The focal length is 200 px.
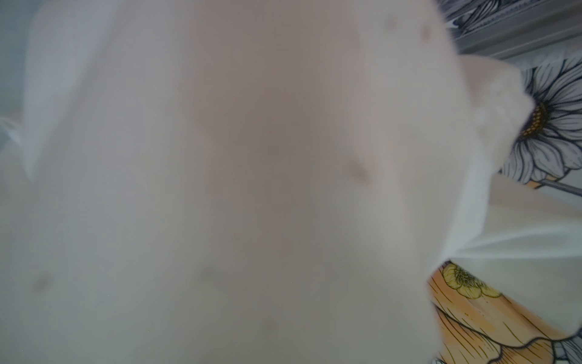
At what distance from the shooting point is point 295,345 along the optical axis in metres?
0.07

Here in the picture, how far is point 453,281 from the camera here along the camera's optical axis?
262mm

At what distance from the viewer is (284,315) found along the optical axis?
3.12 inches

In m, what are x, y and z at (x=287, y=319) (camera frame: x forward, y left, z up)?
(0.077, -0.001, -0.045)

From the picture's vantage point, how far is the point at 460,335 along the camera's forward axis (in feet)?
0.83

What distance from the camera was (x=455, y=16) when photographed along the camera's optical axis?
20.8cm

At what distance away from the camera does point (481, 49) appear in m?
0.23

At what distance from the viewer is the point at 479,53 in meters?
0.23

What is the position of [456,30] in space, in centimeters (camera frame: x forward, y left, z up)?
(22.6, -18.9, 16.7)

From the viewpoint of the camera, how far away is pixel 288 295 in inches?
4.54

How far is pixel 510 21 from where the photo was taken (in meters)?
0.20

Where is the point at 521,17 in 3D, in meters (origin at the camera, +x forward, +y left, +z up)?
(0.193, -0.222, 0.154)
